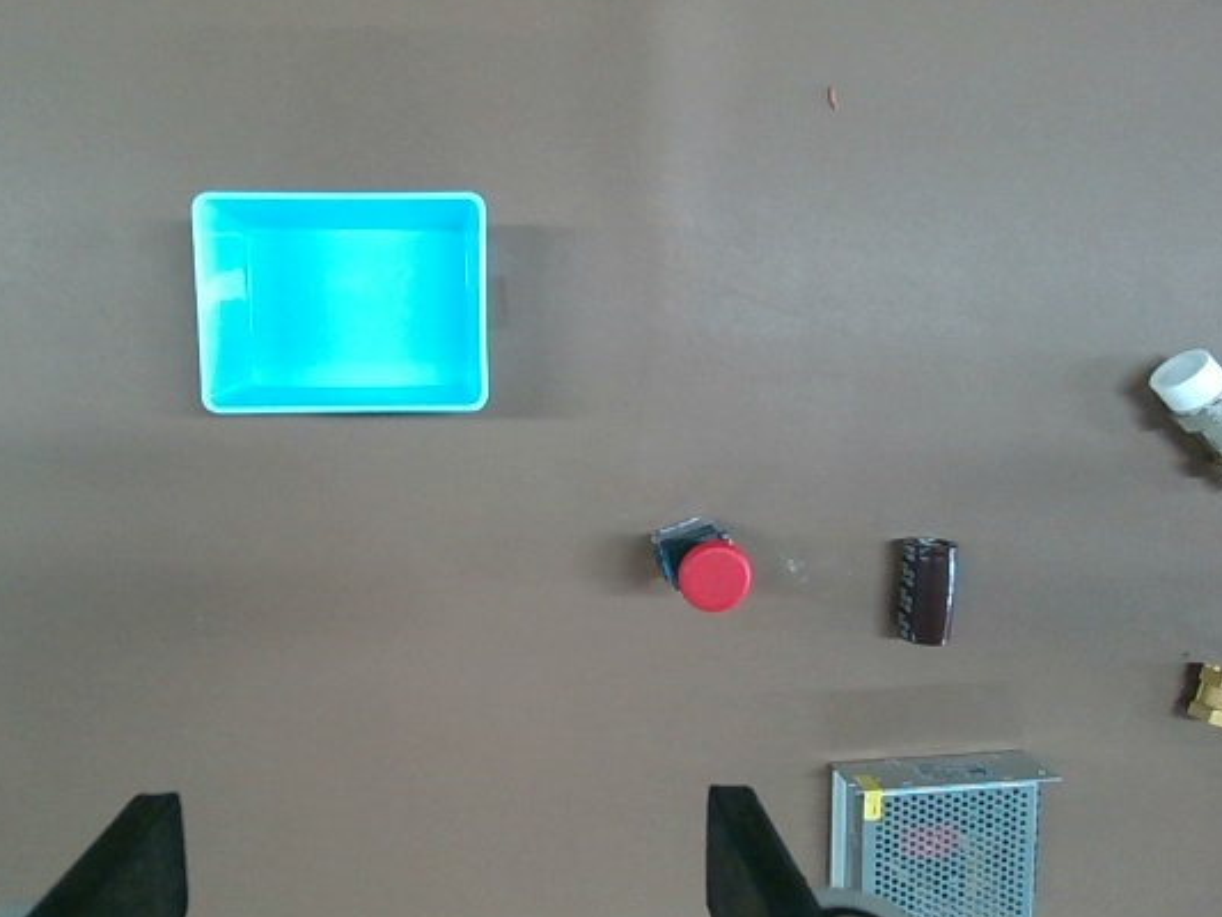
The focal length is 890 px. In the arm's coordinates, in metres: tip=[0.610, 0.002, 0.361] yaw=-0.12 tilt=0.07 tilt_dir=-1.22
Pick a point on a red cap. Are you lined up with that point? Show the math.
Red cap: at (716, 574)
Where the gripper would land: (468, 485)
Offset right in the picture ≈ 0.129 m
Offset up in the picture ≈ -0.038 m
Picture right, in the arm's axes = (cos(yaw), sin(yaw)) = (cos(-0.12), sin(-0.12)) = (0.993, -0.120)
Picture up, in the arm's axes = (-sin(yaw), cos(yaw)) = (0.120, 0.993)
Move = offset right × picture right + offset up × picture up = 0.129 × (0.993, -0.120) + (-0.038) × (0.120, 0.993) = (0.124, -0.053) m
Goal = tip + move = (0.610, 0.002) + (0.124, -0.053) = (0.734, -0.051) m
Length of the move = √(0.124² + (-0.053)²) = 0.135 m
Lined up (within 0.02 m)? 0.135 ≥ 0.02, so no
